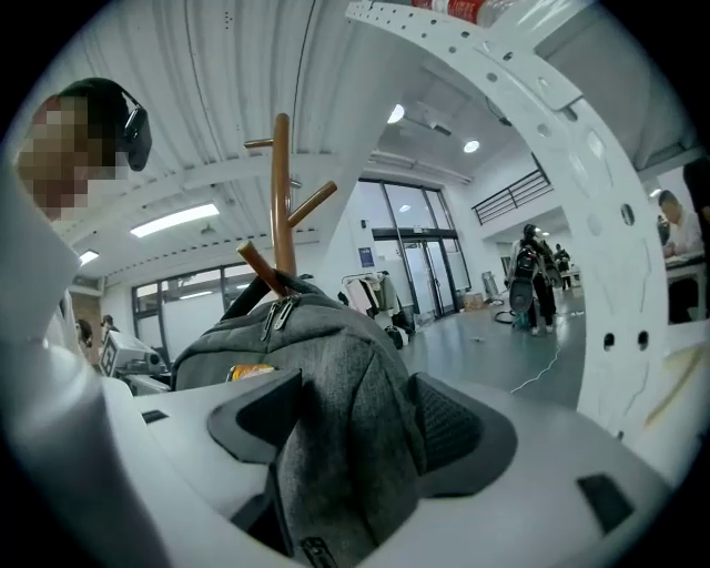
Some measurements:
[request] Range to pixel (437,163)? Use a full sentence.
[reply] From the viewpoint of this photo, pixel (437,163) is 4.10 m away.
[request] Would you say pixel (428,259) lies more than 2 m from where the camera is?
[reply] yes
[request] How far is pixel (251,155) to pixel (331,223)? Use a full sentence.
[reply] Pixel (251,155) and pixel (331,223) are 1.65 m apart.
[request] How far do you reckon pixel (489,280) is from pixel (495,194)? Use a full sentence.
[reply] The distance of pixel (489,280) from pixel (495,194) is about 2.72 m.
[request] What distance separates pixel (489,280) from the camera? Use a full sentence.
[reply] Measured from the camera, pixel (489,280) is 4.45 m away.
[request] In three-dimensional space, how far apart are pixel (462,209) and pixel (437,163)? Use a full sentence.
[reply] The estimated distance from pixel (437,163) to pixel (462,209) is 1.71 m.
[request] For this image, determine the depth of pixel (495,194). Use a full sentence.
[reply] Measured from the camera, pixel (495,194) is 3.94 m away.
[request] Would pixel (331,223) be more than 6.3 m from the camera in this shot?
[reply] no
